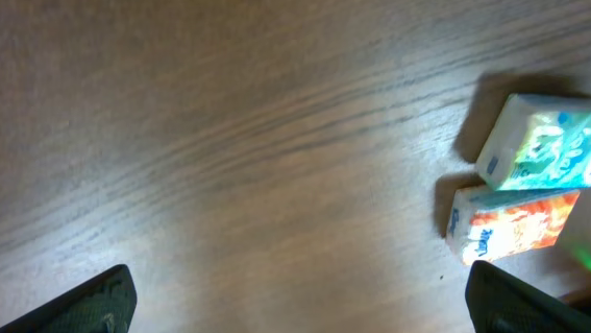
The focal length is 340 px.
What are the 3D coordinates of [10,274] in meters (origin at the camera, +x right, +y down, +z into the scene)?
(-0.164, 0.062, 0.199)

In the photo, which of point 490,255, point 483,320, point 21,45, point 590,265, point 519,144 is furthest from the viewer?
point 590,265

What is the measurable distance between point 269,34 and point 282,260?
149 mm

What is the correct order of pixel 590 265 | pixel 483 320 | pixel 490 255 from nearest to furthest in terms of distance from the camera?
1. pixel 483 320
2. pixel 490 255
3. pixel 590 265

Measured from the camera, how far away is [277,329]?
281mm

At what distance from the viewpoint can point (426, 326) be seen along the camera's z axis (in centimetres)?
32.7

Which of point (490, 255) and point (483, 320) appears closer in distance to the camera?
point (483, 320)

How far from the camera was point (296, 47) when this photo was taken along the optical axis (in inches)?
6.03

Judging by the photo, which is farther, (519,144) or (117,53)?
(519,144)

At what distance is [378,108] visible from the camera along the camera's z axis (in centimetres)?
17.8

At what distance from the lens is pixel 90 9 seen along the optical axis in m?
0.131

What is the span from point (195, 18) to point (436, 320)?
1.087 feet

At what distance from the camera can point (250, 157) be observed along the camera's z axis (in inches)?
7.17

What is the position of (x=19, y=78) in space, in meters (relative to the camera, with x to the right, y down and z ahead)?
(-0.114, -0.036, 0.141)

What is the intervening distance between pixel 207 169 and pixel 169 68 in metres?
0.056

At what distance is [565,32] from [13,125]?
0.273 m

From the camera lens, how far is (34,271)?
0.659ft

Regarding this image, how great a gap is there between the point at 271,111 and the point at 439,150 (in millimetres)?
106

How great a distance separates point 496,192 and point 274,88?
0.161m

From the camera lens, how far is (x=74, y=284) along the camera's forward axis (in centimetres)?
21.2

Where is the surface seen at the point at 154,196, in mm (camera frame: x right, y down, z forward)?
(-76, 16, 186)

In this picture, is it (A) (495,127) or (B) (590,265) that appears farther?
(B) (590,265)

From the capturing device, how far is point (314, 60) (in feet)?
0.518
